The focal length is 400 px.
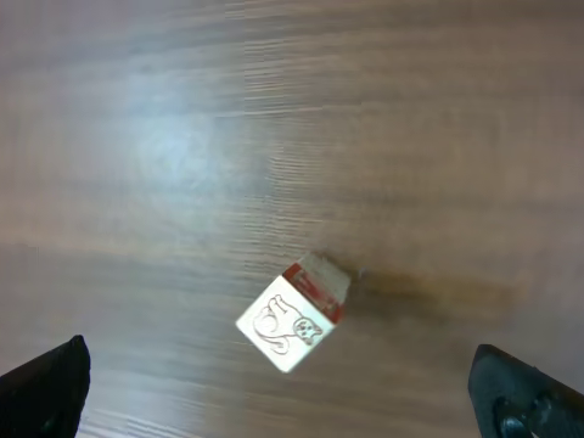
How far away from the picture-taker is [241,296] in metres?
0.26

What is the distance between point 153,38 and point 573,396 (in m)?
0.29

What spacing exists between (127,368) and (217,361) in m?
0.07

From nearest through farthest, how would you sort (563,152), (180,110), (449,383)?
(563,152)
(449,383)
(180,110)

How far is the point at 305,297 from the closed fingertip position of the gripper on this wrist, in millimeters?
66

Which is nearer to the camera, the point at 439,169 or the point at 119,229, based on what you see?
the point at 439,169

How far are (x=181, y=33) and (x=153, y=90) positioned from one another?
0.04 metres

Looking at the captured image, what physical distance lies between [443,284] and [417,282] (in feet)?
0.05

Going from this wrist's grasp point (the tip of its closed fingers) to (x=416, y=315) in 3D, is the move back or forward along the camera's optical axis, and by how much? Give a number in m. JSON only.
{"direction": "forward", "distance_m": 0.143}

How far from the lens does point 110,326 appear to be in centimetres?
28.6

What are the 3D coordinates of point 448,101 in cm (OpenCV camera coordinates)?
(8.9, -6.7, 22.7)

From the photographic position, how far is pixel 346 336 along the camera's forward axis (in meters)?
0.25

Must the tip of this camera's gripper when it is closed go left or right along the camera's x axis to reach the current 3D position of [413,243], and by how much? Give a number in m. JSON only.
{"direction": "right", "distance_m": 0.075}

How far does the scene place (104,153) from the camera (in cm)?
27.9

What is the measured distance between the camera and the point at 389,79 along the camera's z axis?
23.3 centimetres

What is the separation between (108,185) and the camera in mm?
279

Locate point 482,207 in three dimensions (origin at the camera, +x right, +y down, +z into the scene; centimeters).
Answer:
(10.8, -0.7, 22.7)

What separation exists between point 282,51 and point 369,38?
0.05m

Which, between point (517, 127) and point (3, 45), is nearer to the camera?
point (517, 127)

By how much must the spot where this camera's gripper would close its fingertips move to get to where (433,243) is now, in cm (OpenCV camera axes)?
(8.6, -2.0, 13.9)

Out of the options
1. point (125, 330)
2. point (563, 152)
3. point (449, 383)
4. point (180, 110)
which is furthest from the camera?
point (125, 330)

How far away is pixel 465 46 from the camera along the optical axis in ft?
0.73

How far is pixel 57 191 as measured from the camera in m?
0.29

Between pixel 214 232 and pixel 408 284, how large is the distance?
12.7 centimetres

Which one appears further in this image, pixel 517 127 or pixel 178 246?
pixel 178 246

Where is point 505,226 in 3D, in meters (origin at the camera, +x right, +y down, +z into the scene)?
(0.120, 0.004, 0.225)

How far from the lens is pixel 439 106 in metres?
0.23
